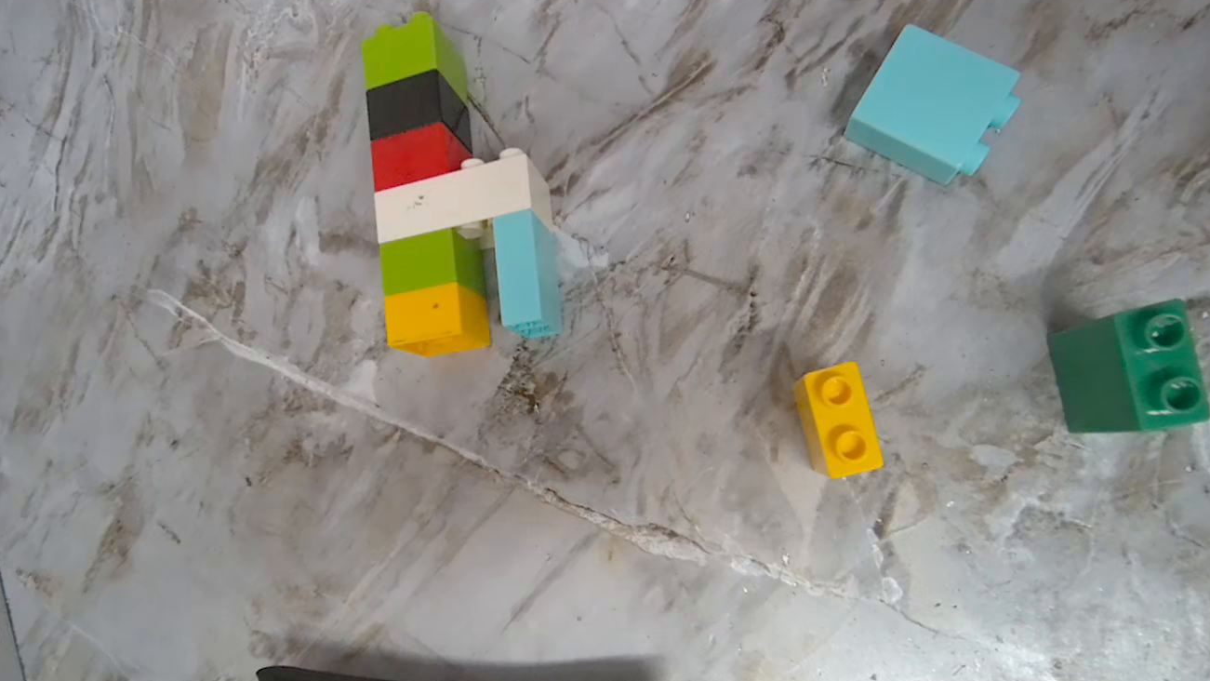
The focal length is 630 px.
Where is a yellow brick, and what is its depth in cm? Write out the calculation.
Pixel: (840, 420)
Opposite edges: (825, 369), (851, 475)
Apparent size = √((851 − 825)² + (475 − 369)²) = 109 px
Physical size ≈ 3.2 cm
Distance from the camera = focal length × physical size / apparent size = 630 × 3.2 / 109 = 18.5 cm
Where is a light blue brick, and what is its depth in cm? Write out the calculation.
Pixel: (931, 103)
Opposite edges: (873, 77), (987, 132)
Apparent size = √((987 − 873)² + (132 − 77)²) = 127 px
Physical size ≈ 4.0 cm
Distance from the camera = focal length × physical size / apparent size = 630 × 4.0 / 127 = 19.8 cm
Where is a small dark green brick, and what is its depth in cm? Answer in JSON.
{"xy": [1128, 367], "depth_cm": 17.6}
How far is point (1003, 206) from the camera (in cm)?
21.6
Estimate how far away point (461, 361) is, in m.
0.28
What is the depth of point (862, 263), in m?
0.23
